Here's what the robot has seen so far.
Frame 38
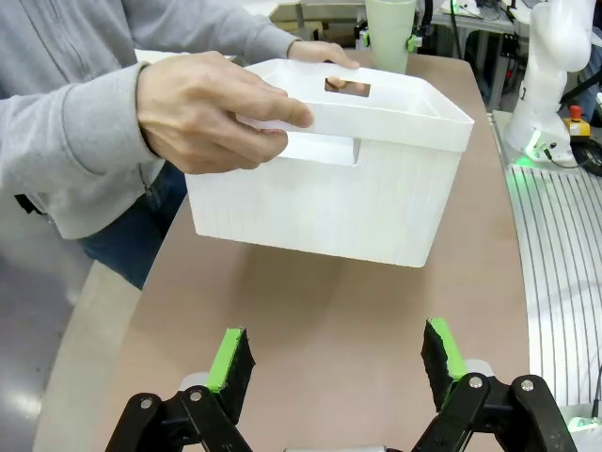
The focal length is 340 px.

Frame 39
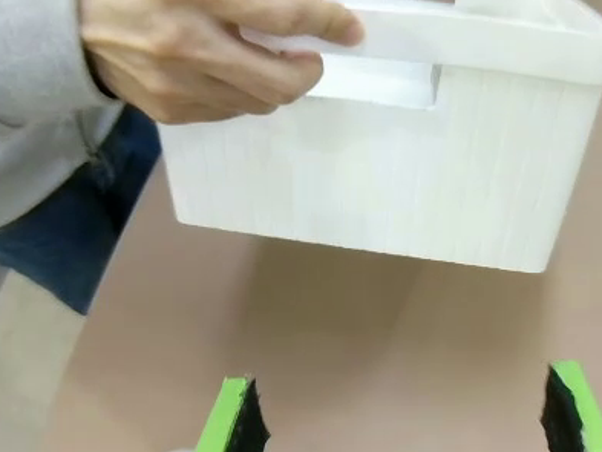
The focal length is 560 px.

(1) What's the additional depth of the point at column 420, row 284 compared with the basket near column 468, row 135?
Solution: Roughly 20.5 cm.
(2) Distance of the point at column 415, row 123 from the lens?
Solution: It's roughly 29.4 cm from the lens.
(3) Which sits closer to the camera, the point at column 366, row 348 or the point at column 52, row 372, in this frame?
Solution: The point at column 366, row 348 is closer to the camera.
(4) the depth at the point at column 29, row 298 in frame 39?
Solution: The point at column 29, row 298 in frame 39 sits about 177.9 cm away.
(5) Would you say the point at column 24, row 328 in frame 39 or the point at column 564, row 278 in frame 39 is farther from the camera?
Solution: Probably the point at column 24, row 328 in frame 39.
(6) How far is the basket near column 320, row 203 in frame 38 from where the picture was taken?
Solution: Around 32.6 cm.
